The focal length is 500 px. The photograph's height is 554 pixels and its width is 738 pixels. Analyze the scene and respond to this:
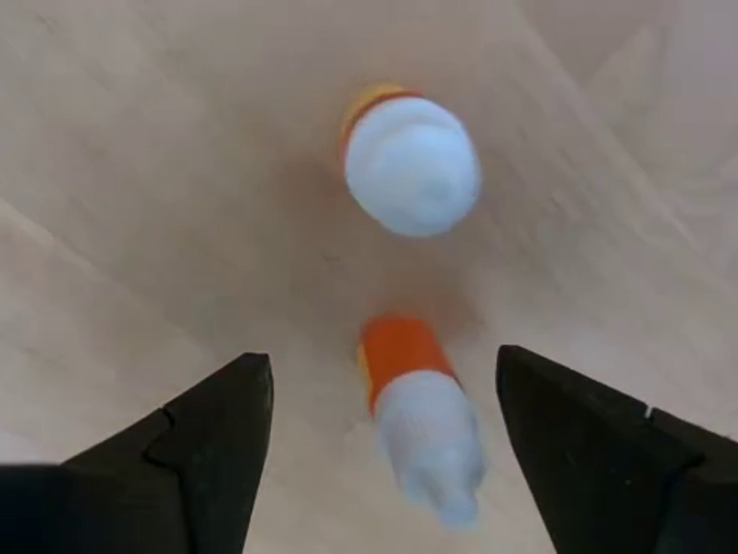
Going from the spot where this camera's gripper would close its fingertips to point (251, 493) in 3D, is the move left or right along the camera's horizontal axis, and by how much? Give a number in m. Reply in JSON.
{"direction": "left", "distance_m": 0.025}

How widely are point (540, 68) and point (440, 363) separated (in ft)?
0.21

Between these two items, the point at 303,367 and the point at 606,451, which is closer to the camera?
the point at 606,451

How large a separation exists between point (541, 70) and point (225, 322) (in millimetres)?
86

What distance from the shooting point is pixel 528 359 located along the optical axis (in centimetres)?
9.8

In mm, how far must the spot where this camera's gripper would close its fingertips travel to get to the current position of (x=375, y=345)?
5

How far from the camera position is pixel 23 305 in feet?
0.34

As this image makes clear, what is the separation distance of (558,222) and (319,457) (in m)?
0.08

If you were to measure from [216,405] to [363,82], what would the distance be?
0.219 ft

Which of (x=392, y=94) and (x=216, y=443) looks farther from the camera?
(x=392, y=94)

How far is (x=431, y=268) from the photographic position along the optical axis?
116mm

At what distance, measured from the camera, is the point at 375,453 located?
133 mm

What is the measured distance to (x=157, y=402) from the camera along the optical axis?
0.12 m

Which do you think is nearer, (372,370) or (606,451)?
(606,451)

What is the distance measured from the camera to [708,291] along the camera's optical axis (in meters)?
0.13

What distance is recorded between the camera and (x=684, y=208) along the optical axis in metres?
0.12

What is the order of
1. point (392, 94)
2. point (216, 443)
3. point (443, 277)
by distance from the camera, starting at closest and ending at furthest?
point (216, 443) < point (392, 94) < point (443, 277)

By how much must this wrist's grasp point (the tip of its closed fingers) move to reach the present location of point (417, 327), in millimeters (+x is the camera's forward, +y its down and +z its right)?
(7, -8, 7)

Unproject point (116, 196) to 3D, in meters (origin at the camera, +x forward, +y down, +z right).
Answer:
(0.098, -0.016, -0.051)

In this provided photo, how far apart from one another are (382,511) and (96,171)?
114 millimetres

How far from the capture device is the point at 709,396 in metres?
0.14

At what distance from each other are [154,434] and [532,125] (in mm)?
93

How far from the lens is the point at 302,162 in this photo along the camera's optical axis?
103 mm

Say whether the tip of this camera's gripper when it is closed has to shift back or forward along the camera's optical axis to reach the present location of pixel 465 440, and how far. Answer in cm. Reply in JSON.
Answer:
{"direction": "back", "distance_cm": 2.3}

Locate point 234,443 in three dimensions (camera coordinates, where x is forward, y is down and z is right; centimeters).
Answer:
(7.5, 2.5, -2.1)

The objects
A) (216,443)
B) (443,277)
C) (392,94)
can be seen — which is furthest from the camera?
(443,277)

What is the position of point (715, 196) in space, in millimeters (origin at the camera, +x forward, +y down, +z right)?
(120, -19, 80)
